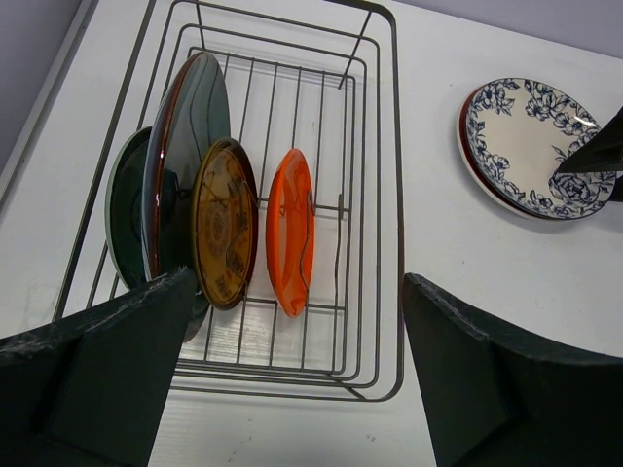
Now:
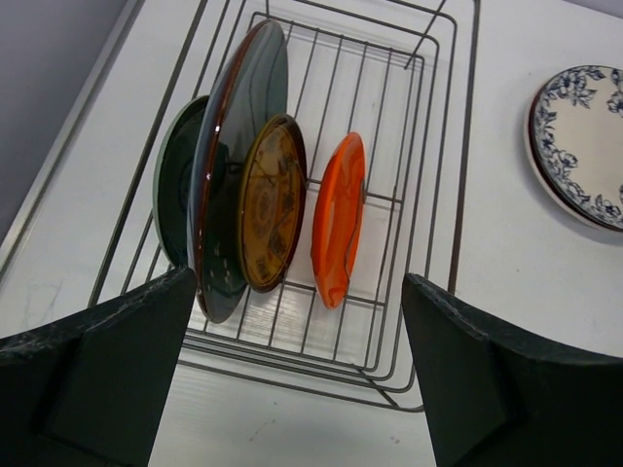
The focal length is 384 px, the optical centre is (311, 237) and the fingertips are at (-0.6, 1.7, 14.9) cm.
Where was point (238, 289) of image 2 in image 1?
[201, 311]
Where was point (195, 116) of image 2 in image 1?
[140, 146]
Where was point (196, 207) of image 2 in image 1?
[149, 226]
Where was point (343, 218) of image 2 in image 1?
[295, 231]
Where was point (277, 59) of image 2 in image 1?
[215, 88]
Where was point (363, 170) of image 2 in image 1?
[309, 185]
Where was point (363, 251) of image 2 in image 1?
[318, 260]
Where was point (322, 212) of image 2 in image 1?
[272, 225]
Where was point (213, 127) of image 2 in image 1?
[159, 150]
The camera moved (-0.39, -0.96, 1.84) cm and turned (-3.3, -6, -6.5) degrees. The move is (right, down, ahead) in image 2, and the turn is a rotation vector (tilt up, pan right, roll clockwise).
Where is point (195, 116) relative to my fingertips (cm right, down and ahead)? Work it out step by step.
Same point in image 1: (140, 146)
Lens distortion: small
With the camera's turn undone = (140, 146) rotated by (3.3, 6, 6.5) degrees = (196, 110)
Parallax in y = 110 - 116 = -6 px, too small to triangulate
Depth ≈ 28.8 cm
Right of the camera = (x - centre x) × depth / focal length = (195 - 311) × 28.8 / 384 = -8.7 cm
Down from the camera = (y - centre y) × depth / focal length = (116 - 237) × 28.8 / 384 = -9.1 cm
From the fingertips = (right, down, depth) - fingertips = (-8.7, -9.1, 28.8) - (-0.6, 1.7, 14.9) = (-8.1, -10.8, 13.9) cm
Between the fingers? no
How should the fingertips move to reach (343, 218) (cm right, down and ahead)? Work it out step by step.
Same point in image 1: (295, 231)
Lens distortion: small
With the camera's turn undone = (295, 231) rotated by (3.3, 6, 6.5) degrees = (337, 209)
Parallax in y = 209 - 218 = -9 px, too small to triangulate
Depth ≈ 29.8 cm
Right of the camera = (x - centre x) × depth / focal length = (343 - 311) × 29.8 / 384 = 2.5 cm
Down from the camera = (y - centre y) × depth / focal length = (218 - 237) × 29.8 / 384 = -1.5 cm
From the fingertips = (right, down, depth) - fingertips = (2.5, -1.5, 29.8) - (-0.6, 1.7, 14.9) = (3.1, -3.2, 14.9) cm
Between the fingers? no
